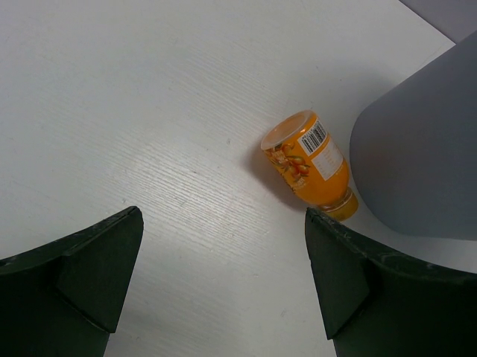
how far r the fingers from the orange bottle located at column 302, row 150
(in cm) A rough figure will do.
14 centimeters

